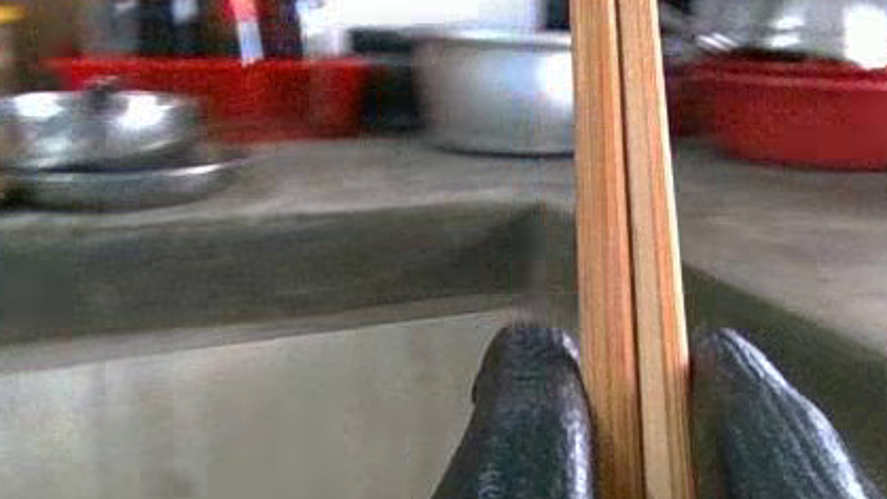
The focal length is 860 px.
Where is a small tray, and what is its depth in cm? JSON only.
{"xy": [210, 168], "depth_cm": 59.4}
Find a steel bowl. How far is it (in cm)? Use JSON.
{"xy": [92, 130], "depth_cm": 53.5}
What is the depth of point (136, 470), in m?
0.582
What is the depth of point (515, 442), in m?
0.071
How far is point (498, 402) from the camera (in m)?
0.079
